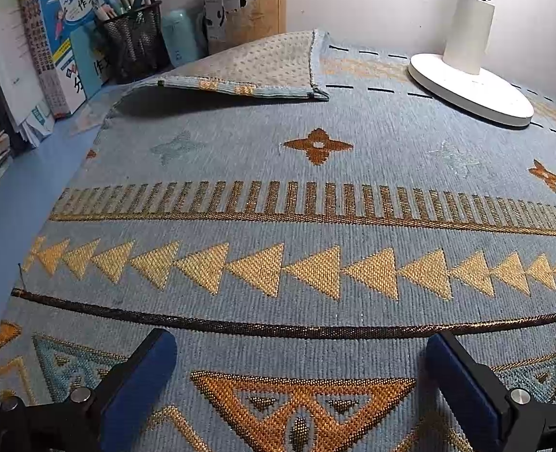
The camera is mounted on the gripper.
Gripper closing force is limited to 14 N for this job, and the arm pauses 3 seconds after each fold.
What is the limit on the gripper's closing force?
14 N
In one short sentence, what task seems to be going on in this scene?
A gripper seems to be about to fold or straighten a patterned cloth on a table.
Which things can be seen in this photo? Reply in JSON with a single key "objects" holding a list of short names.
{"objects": ["patterned cloth", "gripper fingers", "white round base with a stem", "black mesh holder", "books", "blue surface"]}
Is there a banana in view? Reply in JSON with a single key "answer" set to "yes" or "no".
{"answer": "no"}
Compared with pixel x=413, y=11, is the spot located at x=244, y=1 closer to the camera?
yes
How much depth separates pixel x=461, y=424 from pixel x=407, y=199? Tell me briefly.
Estimated 9.3 centimetres.
Quick one: depth of pixel x=187, y=238? Tell me briefly.
The depth is 14.9 centimetres.
